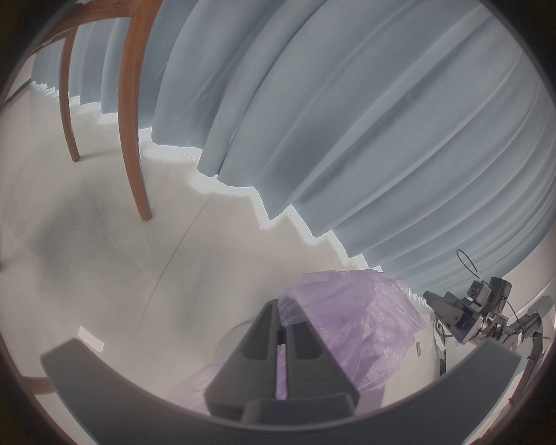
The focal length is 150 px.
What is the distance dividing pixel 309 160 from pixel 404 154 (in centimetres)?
25.8

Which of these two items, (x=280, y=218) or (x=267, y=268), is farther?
(x=280, y=218)

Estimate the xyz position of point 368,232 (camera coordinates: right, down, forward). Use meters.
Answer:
(0.356, 0.037, 0.528)

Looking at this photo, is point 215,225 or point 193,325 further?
point 215,225

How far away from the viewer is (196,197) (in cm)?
39.2

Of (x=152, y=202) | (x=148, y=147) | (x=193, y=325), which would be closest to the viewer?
(x=193, y=325)

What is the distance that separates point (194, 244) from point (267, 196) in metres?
0.256

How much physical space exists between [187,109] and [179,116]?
0.031 meters

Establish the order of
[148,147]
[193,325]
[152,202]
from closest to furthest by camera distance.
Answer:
[193,325]
[152,202]
[148,147]

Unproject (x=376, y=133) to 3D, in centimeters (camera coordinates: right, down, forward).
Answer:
(26.9, -24.2, 32.2)

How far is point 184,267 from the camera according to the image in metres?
0.289

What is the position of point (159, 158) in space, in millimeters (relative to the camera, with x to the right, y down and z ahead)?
(-371, -202, 371)

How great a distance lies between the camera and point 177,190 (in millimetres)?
367

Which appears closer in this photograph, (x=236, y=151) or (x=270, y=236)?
(x=236, y=151)

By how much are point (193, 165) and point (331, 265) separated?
622 mm

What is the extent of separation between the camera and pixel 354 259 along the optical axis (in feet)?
2.236

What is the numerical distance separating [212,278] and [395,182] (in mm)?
525

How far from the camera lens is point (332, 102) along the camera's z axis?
0.274 m

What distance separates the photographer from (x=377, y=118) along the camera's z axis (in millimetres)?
300

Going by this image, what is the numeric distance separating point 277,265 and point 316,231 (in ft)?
0.668

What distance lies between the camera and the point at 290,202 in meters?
0.422

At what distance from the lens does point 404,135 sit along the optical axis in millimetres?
276

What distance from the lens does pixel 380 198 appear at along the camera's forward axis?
0.475m
